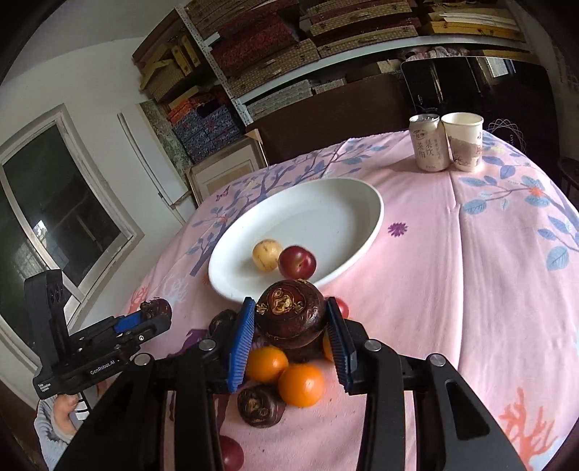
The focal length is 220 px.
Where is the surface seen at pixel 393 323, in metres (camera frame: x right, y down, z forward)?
(0.090, 0.067, 0.173)

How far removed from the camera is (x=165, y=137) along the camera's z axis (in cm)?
132.3

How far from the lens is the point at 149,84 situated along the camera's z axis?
107.4 cm

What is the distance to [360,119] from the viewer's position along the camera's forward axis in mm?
960

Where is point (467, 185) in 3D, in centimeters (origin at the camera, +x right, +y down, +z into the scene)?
(25.5, -8.8, 23.9)

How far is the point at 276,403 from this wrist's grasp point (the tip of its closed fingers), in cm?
9.2

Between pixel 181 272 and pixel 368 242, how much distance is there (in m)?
0.373

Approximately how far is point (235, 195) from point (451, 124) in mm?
562

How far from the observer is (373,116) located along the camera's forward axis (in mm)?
926

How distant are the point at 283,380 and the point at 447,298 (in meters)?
0.156

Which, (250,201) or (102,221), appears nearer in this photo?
(250,201)

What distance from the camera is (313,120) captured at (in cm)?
104.7

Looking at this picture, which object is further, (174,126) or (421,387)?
(174,126)

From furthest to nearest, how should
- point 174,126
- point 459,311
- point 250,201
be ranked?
point 174,126 → point 250,201 → point 459,311

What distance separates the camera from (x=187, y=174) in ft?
4.757

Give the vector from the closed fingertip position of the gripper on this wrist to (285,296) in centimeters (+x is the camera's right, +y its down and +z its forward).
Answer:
(-0.4, -1.1, -1.5)

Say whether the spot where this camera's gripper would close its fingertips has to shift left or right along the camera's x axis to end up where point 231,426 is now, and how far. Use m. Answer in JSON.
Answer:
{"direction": "left", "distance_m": 0.058}

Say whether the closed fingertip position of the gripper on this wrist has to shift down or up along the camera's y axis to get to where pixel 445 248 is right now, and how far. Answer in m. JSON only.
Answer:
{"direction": "up", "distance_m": 0.035}

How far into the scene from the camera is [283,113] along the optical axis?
3.512ft

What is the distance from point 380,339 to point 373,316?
0.026 meters

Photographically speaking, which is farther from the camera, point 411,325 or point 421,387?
point 411,325

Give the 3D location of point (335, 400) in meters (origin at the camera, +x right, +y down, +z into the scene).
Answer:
(0.035, 0.123, 0.146)

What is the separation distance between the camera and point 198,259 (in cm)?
42.9

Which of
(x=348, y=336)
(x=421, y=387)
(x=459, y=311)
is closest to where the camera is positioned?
(x=421, y=387)

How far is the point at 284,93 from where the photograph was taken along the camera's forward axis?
1.031 meters

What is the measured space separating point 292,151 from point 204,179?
657 mm

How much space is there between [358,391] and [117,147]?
5.400 feet
